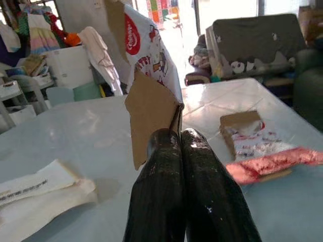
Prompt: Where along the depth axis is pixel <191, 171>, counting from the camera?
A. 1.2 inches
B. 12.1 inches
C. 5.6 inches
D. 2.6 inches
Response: D

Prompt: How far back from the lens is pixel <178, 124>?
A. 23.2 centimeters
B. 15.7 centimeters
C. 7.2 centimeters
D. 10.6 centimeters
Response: D

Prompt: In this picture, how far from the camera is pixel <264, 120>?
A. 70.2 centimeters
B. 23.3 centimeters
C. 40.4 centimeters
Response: C

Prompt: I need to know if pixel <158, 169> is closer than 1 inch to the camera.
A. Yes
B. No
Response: B

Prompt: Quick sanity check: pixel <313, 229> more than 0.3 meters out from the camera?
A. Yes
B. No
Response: B

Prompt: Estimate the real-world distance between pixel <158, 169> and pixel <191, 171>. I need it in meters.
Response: 0.011 meters

